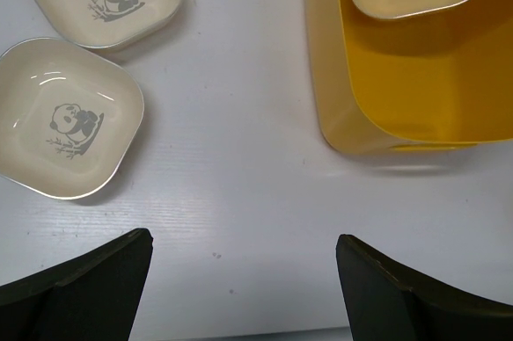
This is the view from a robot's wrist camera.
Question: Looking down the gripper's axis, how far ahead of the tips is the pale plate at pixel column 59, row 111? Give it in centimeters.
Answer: That'd be 21.6cm.

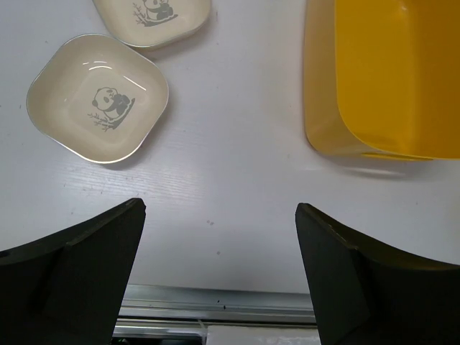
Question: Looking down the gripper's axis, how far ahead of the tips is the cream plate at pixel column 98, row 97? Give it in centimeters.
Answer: That'd be 22.9cm.

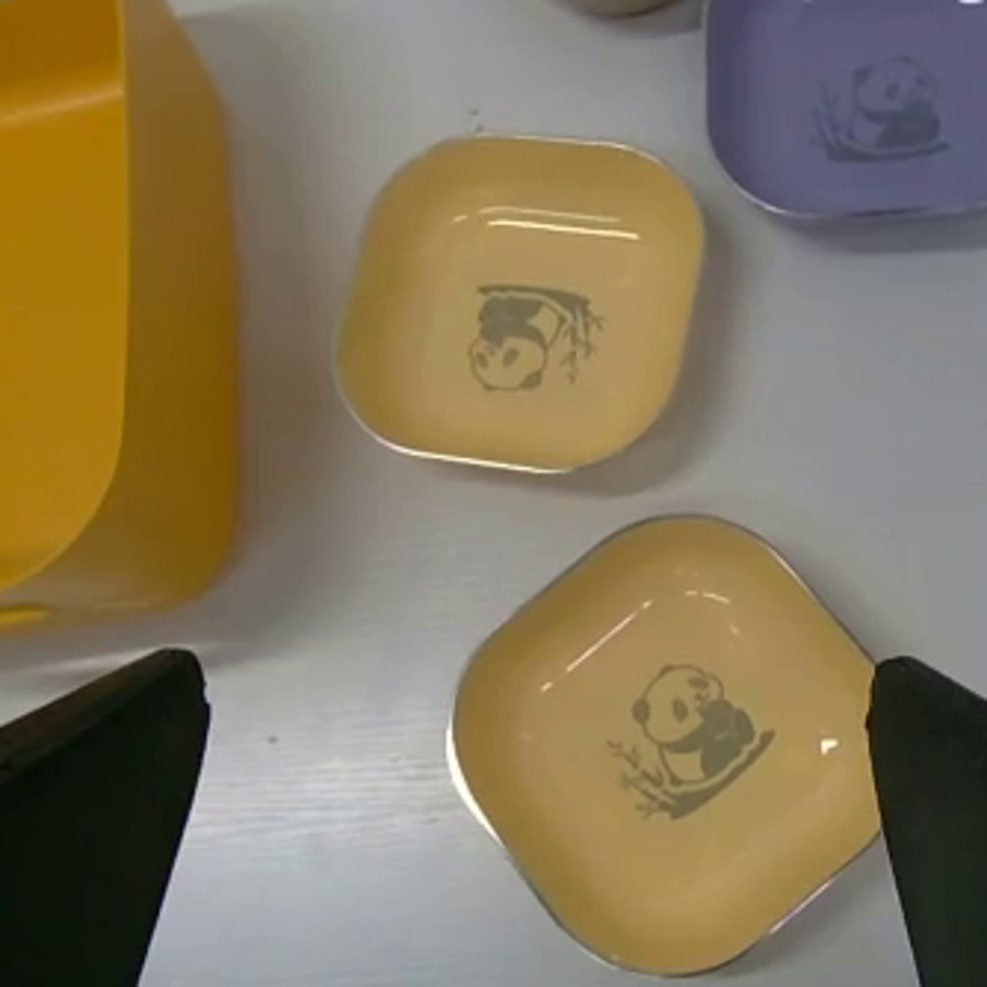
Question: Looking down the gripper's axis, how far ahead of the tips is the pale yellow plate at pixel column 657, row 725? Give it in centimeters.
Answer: That'd be 15.0cm.

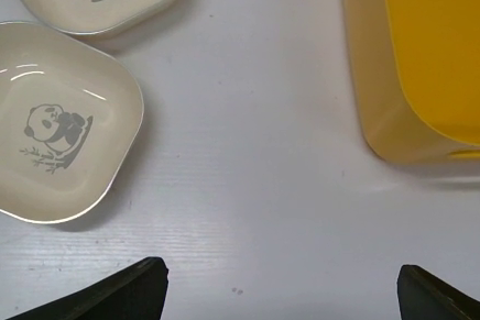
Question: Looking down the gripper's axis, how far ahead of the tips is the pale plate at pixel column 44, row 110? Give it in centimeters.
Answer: That'd be 21.6cm.

